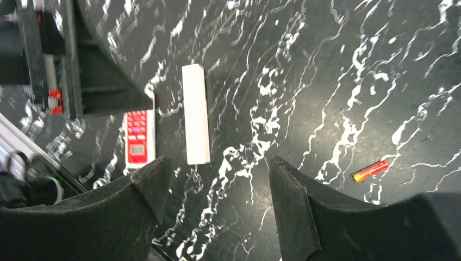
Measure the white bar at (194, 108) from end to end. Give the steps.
Real span ≈ 15.2 cm
Endpoints: (192, 64), (198, 163)
Span in the image = √((198 − 192)² + (163 − 64)²) = 99 px
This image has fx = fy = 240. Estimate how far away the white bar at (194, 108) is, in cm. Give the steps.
Depth = focal length × real span / span in the image = 240 × 15.2 / 99 = 36.8 cm
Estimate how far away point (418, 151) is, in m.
0.288
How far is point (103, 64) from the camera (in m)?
0.209
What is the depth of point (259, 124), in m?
0.353
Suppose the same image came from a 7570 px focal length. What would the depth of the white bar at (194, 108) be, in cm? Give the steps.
Depth = focal length × real span / span in the image = 7570 × 15.2 / 99 = 1162.3 cm
